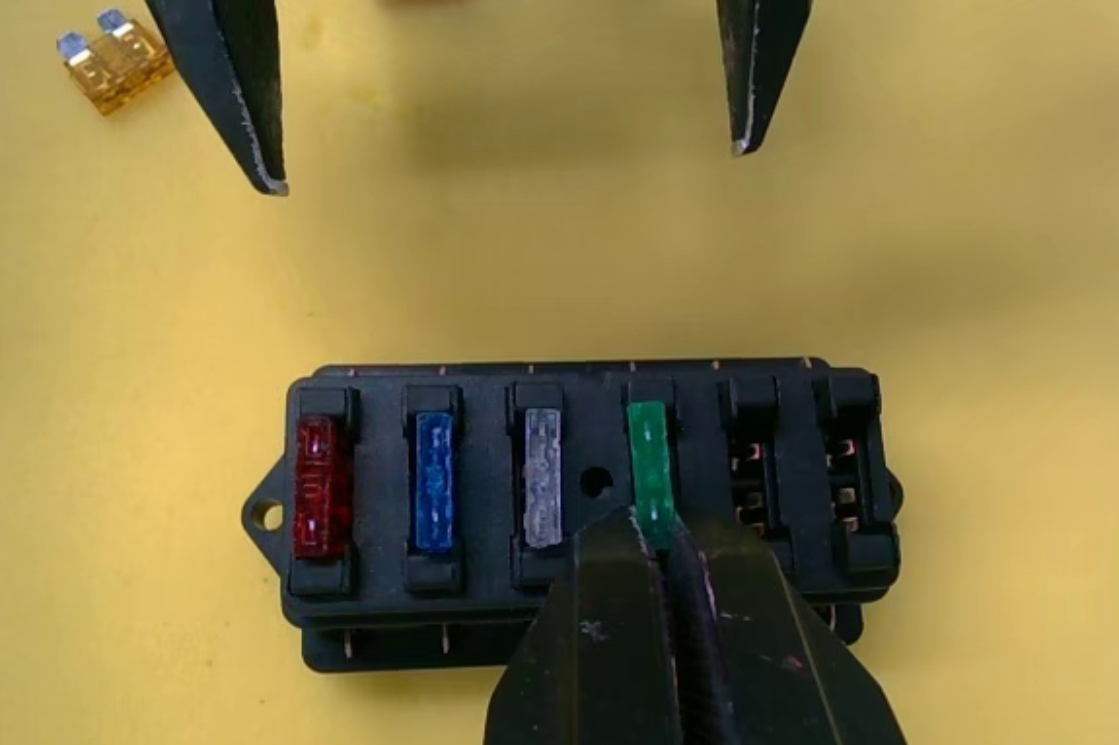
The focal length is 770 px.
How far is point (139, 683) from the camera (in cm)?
12.1
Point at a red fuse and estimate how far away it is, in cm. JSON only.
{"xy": [318, 487], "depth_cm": 10.2}
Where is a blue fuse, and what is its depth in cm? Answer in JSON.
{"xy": [433, 487], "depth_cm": 10.3}
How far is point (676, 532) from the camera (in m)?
0.094
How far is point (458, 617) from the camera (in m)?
0.107
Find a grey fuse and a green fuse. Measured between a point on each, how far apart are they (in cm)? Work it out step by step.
Grey fuse: pixel (541, 479), depth ~ 10.5 cm
Green fuse: pixel (649, 450), depth ~ 10.6 cm
Difference in the image plane ~ 1.5 cm
Depth difference = 10.6 - 10.5 = 0.1 cm
Total distance = sqrt(difference in the image plane**2 + depth difference**2) = sqrt(1.5**2 + 0.1**2) = 1.5 cm
